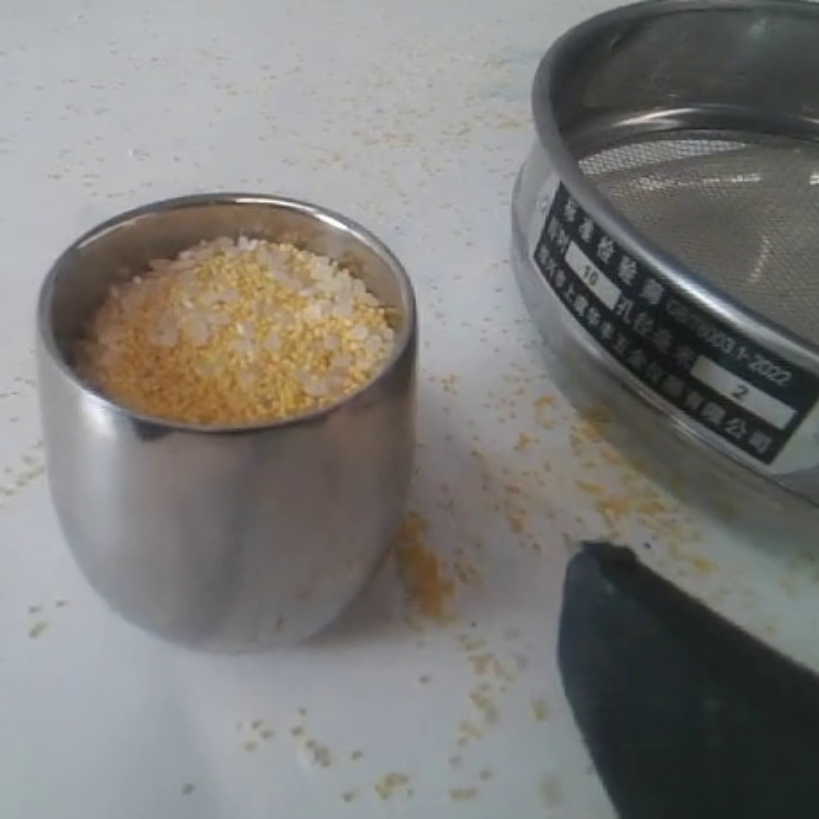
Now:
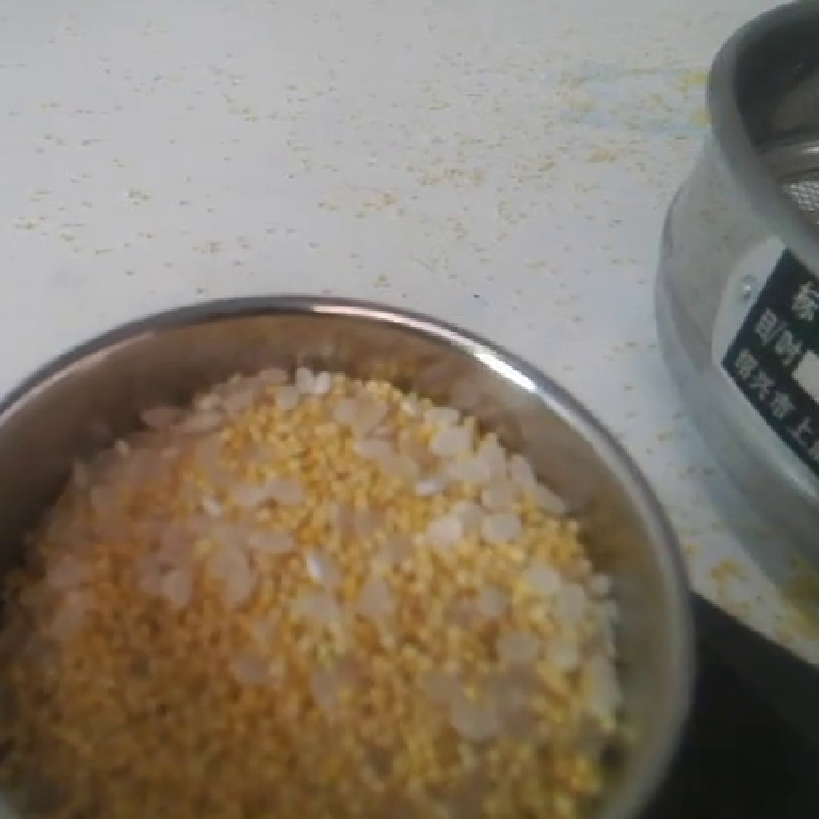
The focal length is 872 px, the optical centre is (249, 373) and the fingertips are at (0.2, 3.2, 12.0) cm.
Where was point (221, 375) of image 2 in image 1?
[194, 241]
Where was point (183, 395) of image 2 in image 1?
[172, 253]
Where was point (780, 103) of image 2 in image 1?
[586, 89]
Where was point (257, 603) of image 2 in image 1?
[210, 345]
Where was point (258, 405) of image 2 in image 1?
[215, 256]
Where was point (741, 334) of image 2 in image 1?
[542, 235]
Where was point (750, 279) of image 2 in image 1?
[546, 198]
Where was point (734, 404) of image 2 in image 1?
[538, 282]
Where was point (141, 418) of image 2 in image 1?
[148, 264]
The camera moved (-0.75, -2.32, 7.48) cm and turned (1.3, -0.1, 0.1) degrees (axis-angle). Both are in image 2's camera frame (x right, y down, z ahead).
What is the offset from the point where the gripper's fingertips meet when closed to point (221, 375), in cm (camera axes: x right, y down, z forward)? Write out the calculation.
In image 1: (194, 241)
Lens distortion: small
With the camera's turn undone = (194, 241) rotated by (-1.3, 0.1, -0.1) degrees = (195, 261)
Shift in y = 261 − 375 = -114 px
Pixels from centre = 261 − 373 = -112 px
Depth = (focal length × move down − pixels from centre × move ahead) / shift = (872 × (-2.32) − (-112) × 7.48) / (-114) = (-2023.04 − (-837.76)) / (-114) = -1185.28 / (-114) = 10.4 cm
Right of the camera = (x − centre x) × depth / focal length = (221 − 249) × 10.4 / 872 = -0.3 cm
Down from the camera = (y − centre y) × depth / focal length = (375 − 373) × 10.4 / 872 = 0.0 cm
From the fingertips = (right, down, depth) − fingertips = (-0.3, 0.0, 10.4) − (0.2, 3.2, 12.0) = (-0.5, -3.2, -1.6) cm
Between the fingers? no
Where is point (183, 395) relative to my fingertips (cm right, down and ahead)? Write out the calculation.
In image 1: (172, 253)
Lens distortion: small
With the camera's turn undone = (172, 253) rotated by (-1.3, 0.1, -0.1) degrees = (174, 273)
Shift in y = 273 − 395 = -122 px
Pixels from centre = 273 − 373 = -100 px
Depth = (focal length × move down − pixels from centre × move ahead) / shift = (872 × (-2.32) − (-100) × 7.48) / (-122) = (-2023.04 − (-748)) / (-122) = -1275.04 / (-122) = 10.5 cm
Right of the camera = (x − centre x) × depth / focal length = (183 − 249) × 10.5 / 872 = -0.8 cm
Down from the camera = (y − centre y) × depth / focal length = (395 − 373) × 10.5 / 872 = 0.3 cm
From the fingertips = (right, down, depth) − fingertips = (-0.8, 0.3, 10.5) − (0.2, 3.2, 12.0) = (-1.0, -2.9, -1.5) cm
Between the fingers? no
